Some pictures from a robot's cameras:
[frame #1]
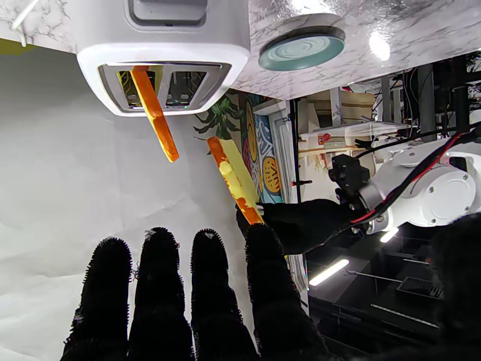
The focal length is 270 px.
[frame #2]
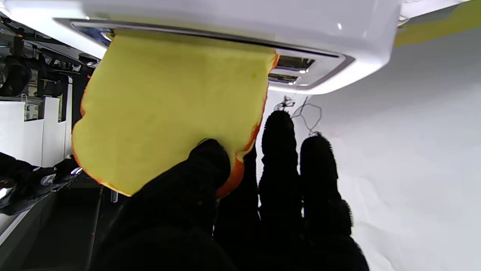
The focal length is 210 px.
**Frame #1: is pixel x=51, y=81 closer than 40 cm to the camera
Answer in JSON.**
{"answer": false}

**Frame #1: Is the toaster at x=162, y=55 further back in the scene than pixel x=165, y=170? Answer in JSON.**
{"answer": false}

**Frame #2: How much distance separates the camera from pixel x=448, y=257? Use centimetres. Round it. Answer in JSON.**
{"answer_cm": 37}

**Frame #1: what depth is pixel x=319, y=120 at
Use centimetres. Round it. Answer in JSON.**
{"answer_cm": 317}

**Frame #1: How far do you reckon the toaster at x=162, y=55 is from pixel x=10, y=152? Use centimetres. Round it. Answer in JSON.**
{"answer_cm": 57}

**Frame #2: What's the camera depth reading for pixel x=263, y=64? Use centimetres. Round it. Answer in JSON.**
{"answer_cm": 11}

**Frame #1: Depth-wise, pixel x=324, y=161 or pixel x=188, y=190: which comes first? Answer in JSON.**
{"answer": "pixel x=188, y=190"}

